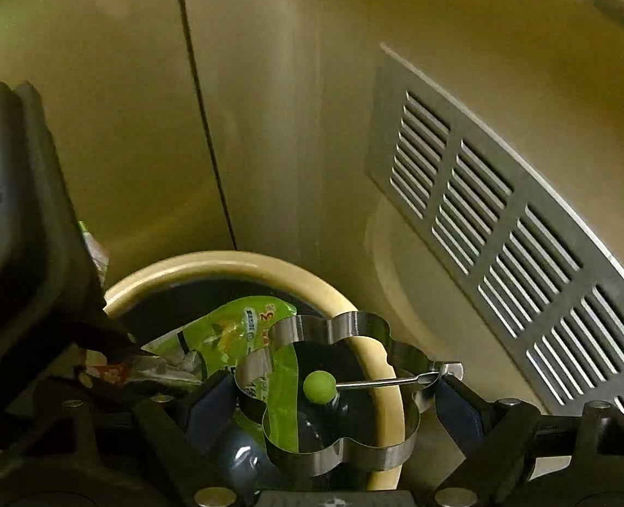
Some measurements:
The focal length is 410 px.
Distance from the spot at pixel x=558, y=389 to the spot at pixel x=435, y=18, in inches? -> Just about 6.2 in.
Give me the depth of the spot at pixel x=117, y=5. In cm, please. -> The depth is 19.1 cm.
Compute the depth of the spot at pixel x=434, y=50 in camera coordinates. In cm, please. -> Looks like 13.9 cm.
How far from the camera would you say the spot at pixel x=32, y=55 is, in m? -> That's 0.181 m.
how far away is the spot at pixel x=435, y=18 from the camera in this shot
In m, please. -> Looks like 0.129 m.
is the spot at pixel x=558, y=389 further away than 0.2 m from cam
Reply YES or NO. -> NO.
